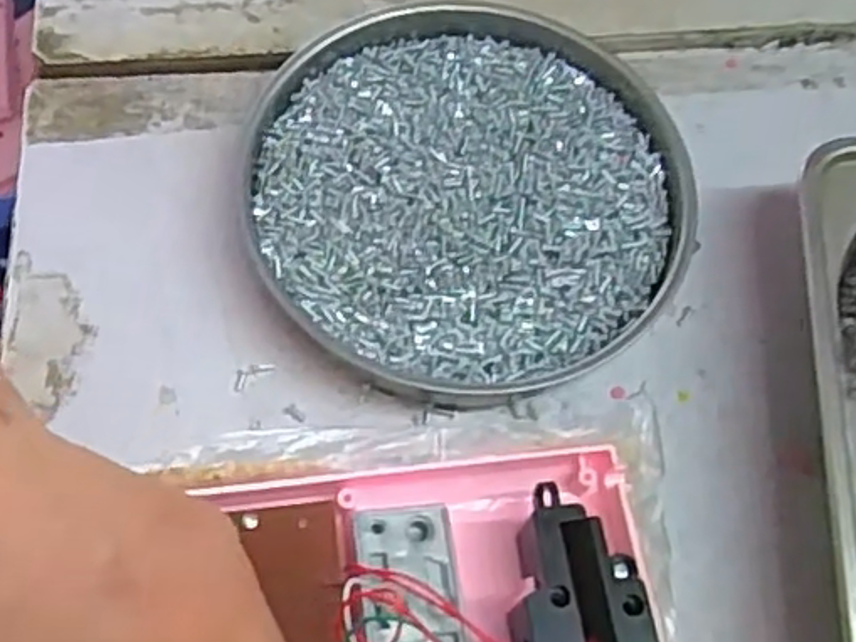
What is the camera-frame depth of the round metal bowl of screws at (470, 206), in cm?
31.4
